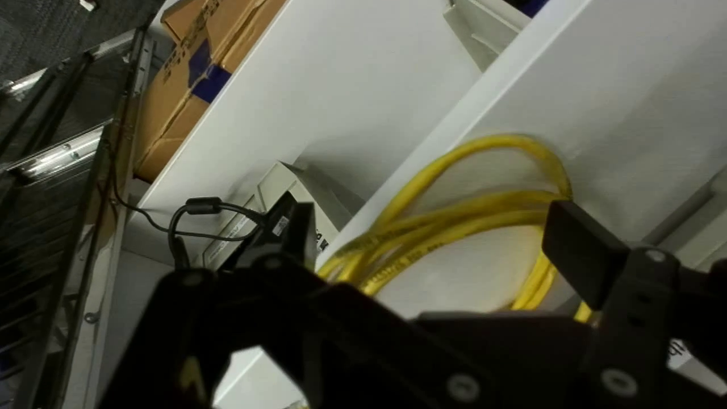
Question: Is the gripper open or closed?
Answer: It looks open.

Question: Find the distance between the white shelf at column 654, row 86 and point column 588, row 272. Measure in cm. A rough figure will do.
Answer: 11 cm

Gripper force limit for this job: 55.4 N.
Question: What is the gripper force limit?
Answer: The gripper force limit is 55.4 N.

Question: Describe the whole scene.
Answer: The view is tilted, looking at white shelves with a coiled yellow cable lying on one of them. Pale boxy items, a black cable and a cardboard box with blue tape are also around the shelves. Dark gripper parts fill the lower foreground, and a dark metal frame stands at the left over a grey floor.

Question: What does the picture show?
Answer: A black gripper is in front of white shelves holding a coiled yellow cable and pale boxy items, with a cardboard box nearby.

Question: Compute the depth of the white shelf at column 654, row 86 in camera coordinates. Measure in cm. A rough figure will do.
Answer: 19 cm.

